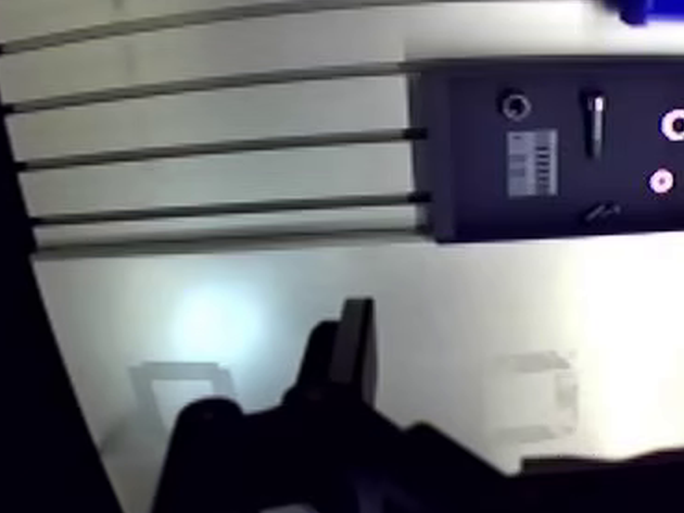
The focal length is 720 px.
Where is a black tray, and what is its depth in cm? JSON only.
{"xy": [458, 208], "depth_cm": 53.1}
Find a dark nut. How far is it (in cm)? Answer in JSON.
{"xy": [518, 106], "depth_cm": 49.6}
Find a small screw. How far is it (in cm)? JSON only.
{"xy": [605, 213], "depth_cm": 53.0}
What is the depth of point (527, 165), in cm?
51.8
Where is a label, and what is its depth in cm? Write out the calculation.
Position in the image: (529, 167)
Endpoints: (532, 130), (532, 195)
Size in the image = 195 − 130 = 65 px
Physical size ≈ 4.9 cm
Distance = focal length × physical size / size in the image = 720 × 4.9 / 65 = 54.3 cm
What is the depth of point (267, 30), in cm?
48.4
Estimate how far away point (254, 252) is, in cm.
54.0
